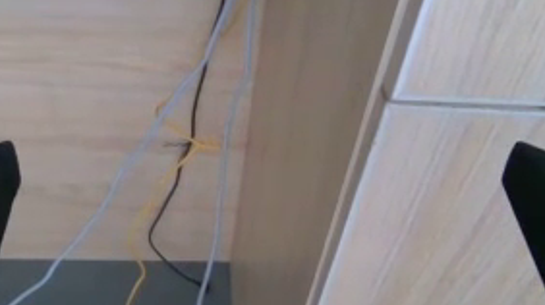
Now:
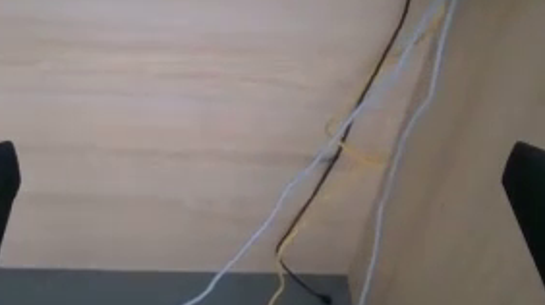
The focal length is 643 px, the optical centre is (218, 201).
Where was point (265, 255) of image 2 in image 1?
[134, 242]
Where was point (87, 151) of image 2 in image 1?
out of view
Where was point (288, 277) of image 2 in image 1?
[161, 264]
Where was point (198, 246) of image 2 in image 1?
[73, 233]
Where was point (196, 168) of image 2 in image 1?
[52, 154]
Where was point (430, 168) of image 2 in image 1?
[257, 151]
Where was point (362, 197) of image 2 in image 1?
[225, 183]
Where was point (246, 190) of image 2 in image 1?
[108, 175]
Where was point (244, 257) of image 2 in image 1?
[122, 245]
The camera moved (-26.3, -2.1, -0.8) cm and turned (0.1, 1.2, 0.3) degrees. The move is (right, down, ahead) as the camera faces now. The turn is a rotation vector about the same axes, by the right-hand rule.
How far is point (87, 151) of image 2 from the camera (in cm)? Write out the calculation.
Match in image 1: out of view, so can't triangulate
Depth by eye ≈ 103.7 cm
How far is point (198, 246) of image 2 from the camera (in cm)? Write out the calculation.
Match in image 1: (73, 233)
Lens distortion: small
Without the rotation = (73, 233) rotated by (-0.1, -1.2, -0.3) degrees = (59, 235)
Disparity in x = 59 − 198 = -139 px
Pixels from centre = 59 − 218 = -159 px
Depth = (focal length × move right − pixels from centre × move ahead) / disparity = (643 × (-26.3) − (-159) × (-0.8)) / (-139) = (-16910.9 − 127.2) / (-139) = -17038.1 / (-139) = 122.6 cm
